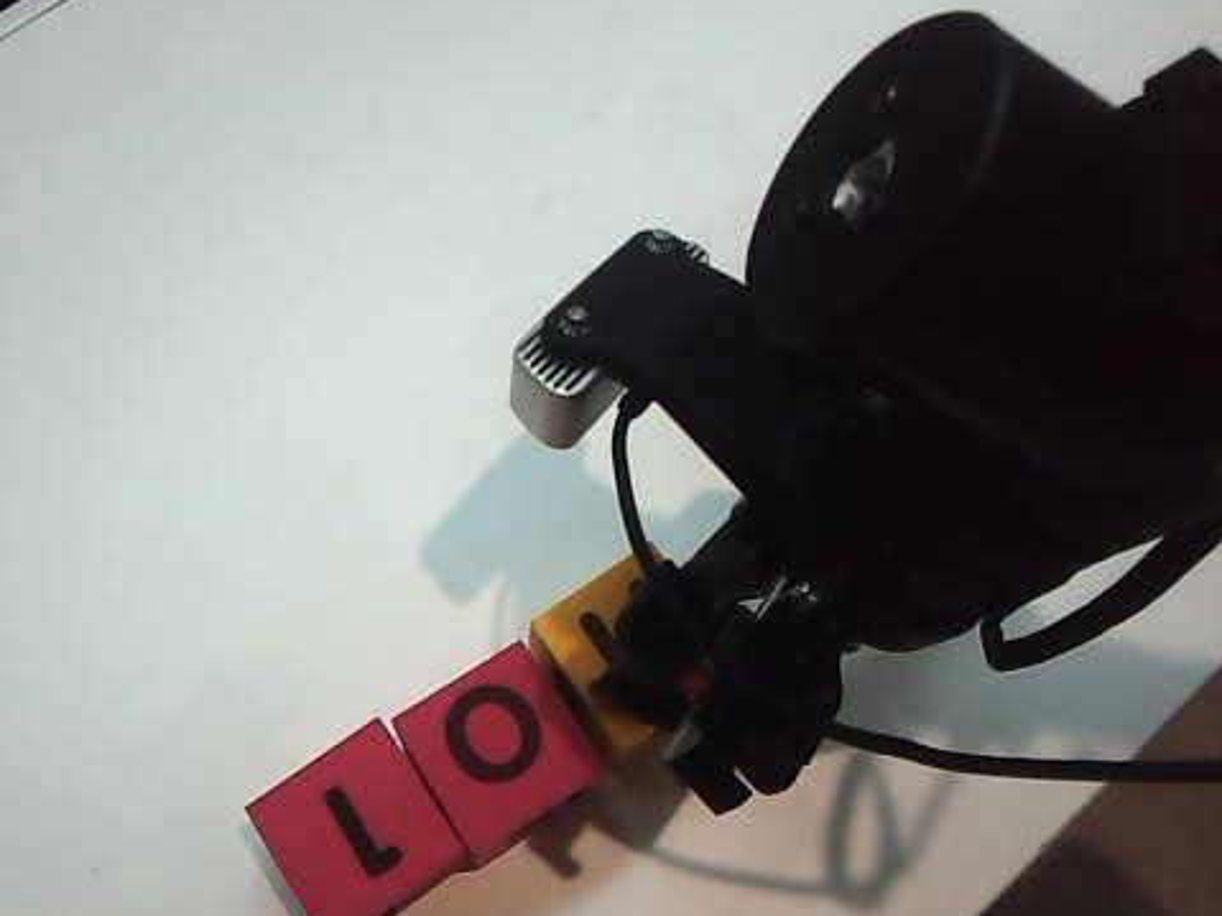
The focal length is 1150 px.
Measured side to side, is the red block seen at 496,743 larger than 3.7 cm? (Y/N)
Y
What distance separates the red block seen at 496,743 from the H-topped yellow block seen at 559,636? Give it in centimeters. Just the number.
4.1
